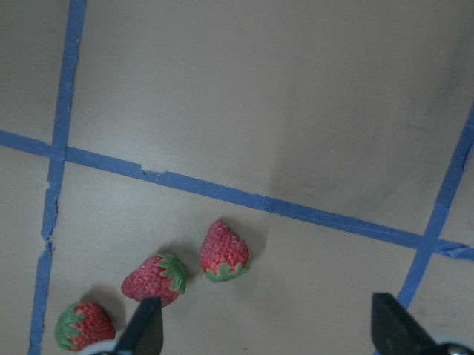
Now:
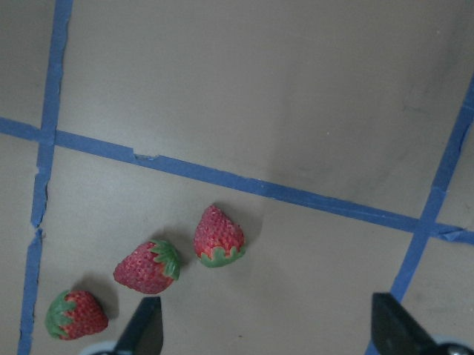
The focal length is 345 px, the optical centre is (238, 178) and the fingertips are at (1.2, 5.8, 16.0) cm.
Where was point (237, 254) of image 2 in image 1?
[242, 269]
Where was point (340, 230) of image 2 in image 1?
[343, 246]
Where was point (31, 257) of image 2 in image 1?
[41, 269]
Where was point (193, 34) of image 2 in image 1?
[201, 54]
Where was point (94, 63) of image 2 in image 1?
[104, 82]
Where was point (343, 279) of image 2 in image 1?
[347, 294]
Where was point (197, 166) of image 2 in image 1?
[203, 182]
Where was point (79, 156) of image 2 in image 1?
[88, 171]
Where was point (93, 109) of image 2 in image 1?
[103, 126]
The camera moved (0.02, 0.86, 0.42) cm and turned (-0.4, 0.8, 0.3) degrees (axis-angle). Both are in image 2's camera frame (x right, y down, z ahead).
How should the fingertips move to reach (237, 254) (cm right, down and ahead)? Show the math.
Match in image 1: (242, 269)
Lens distortion: small, but there's too little parallax to triangulate reliably
Estimated depth ≈ 20.0 cm
Right of the camera = (x - centre x) × depth / focal length = (237 - 238) × 20.0 / 345 = -0.1 cm
Down from the camera = (y - centre y) × depth / focal length = (254 - 178) × 20.0 / 345 = 4.4 cm
From the fingertips = (right, down, depth) - fingertips = (-0.1, 4.4, 20.0) - (1.2, 5.8, 16.0) = (-1.3, -1.4, 4.0) cm
Would the fingertips close on that exact spot? no
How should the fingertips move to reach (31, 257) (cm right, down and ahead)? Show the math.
Match in image 1: (41, 269)
Lens distortion: small
Corrected for the turn = (41, 269) rotated by (0.4, -0.8, -0.3) degrees = (35, 268)
Shift in y = 268 - 257 = 11 px
Pixels from centre = 268 - 178 = 90 px
Depth = (focal length × move down - pixels from centre × move ahead) / shift = (345 × 0.86 - 90 × 0.42) / 11 = (296.7 - 37.8) / 11 = 258.9 / 11 = 23.5 cm
Right of the camera = (x - centre x) × depth / focal length = (31 - 238) × 23.5 / 345 = -14.1 cm
Down from the camera = (y - centre y) × depth / focal length = (257 - 178) × 23.5 / 345 = 5.4 cm
From the fingertips = (right, down, depth) - fingertips = (-14.1, 5.4, 23.5) - (1.2, 5.8, 16.0) = (-15.3, -0.4, 7.5) cm
Would the fingertips close on that exact spot? no
